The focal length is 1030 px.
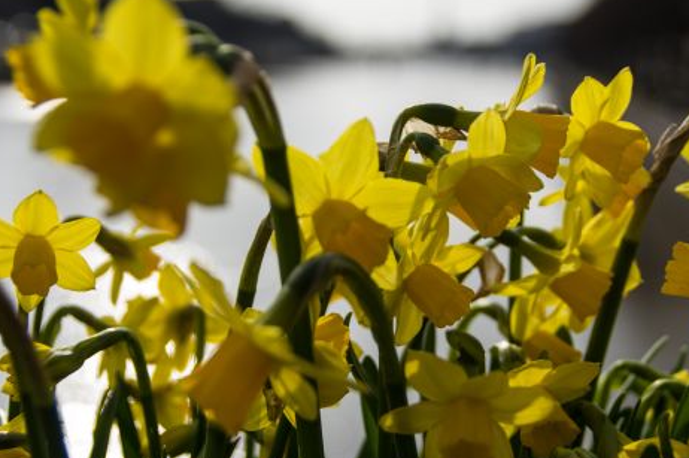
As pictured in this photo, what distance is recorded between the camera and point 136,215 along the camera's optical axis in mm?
343

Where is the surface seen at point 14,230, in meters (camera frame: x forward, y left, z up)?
(0.65, 0.21, 0.00)

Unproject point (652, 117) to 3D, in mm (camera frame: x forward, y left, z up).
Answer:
(13675, -4136, 1504)

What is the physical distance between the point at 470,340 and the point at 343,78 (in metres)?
35.8

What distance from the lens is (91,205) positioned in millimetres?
7158

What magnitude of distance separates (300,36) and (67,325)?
66046 mm

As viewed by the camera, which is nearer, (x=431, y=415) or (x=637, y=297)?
(x=431, y=415)

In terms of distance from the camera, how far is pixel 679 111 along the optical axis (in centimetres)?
1509

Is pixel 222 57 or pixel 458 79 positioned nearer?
pixel 222 57

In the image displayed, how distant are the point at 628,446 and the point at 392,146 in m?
0.20

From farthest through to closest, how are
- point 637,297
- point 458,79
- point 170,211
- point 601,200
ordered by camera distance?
point 458,79, point 637,297, point 601,200, point 170,211

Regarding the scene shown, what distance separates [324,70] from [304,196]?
1752 inches

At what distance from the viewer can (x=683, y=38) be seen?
57.2 ft

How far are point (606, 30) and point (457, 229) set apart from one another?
24091mm

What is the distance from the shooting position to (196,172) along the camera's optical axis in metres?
0.33

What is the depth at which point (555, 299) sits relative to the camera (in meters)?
0.74

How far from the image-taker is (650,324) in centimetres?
396

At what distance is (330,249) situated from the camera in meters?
0.48

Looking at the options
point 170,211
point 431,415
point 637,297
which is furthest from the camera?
point 637,297

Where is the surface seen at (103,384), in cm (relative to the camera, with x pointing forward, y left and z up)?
(252, 59, -38)

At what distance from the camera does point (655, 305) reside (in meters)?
4.30

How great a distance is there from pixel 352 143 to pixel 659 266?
4.65 metres
